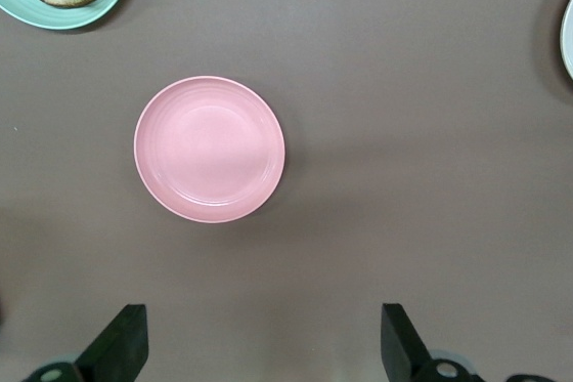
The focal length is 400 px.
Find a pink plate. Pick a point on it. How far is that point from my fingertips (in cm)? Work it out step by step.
Where the fingertips would meet: pixel (265, 312), depth ≈ 16.4 cm
Pink plate: pixel (209, 139), depth ≈ 53.7 cm
Ahead = object depth − fingertip depth = 53.7 − 16.4 = 37.3 cm
Right of the fingertips ≈ -10.0 cm
Down from the fingertips ≈ -9.2 cm
Straight-line distance = √(ahead² + right² + down²) = √(37.3² + (-10.0)² + (-9.2)²) = 39.7 cm
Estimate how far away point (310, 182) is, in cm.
55.7
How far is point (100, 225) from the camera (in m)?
0.57
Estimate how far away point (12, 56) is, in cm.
50.8
